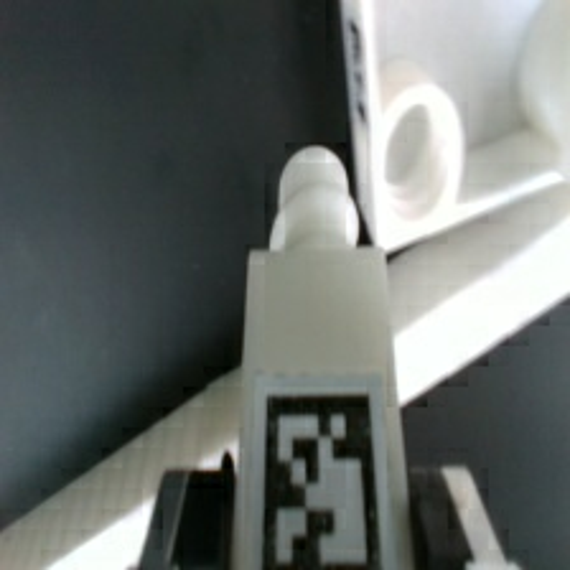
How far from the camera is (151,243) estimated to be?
17.4 centimetres

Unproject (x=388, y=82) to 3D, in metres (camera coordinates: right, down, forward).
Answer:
(0.038, -0.043, 0.157)

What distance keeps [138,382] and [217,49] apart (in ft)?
0.317

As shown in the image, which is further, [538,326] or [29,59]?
[538,326]

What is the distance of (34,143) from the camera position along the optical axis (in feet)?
0.520

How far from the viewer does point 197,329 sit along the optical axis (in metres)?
0.187

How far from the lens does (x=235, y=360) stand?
0.632ft

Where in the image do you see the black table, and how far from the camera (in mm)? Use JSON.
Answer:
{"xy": [128, 230], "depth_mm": 171}

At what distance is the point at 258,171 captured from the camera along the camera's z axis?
0.555 feet

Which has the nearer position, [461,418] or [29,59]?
[29,59]

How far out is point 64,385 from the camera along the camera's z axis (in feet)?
0.621

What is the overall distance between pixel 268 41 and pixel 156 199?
5.9 cm

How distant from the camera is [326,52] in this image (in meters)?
0.159

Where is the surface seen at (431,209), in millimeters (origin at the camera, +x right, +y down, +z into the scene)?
(54, -15, 152)

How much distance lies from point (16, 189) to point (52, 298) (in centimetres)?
3.0

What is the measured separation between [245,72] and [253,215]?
3.4 cm

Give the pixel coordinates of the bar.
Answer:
(319, 332)

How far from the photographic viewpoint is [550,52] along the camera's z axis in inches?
6.41
